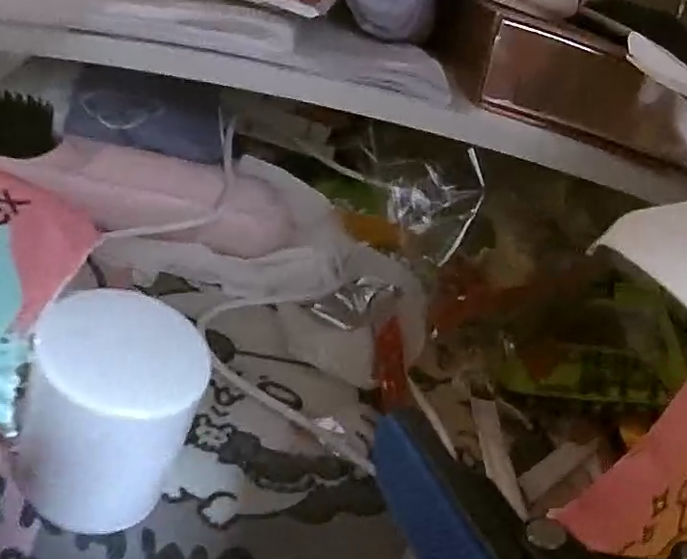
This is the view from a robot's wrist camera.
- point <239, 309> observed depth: 22cm
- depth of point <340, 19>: 31cm
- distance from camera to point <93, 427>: 11cm
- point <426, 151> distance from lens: 27cm
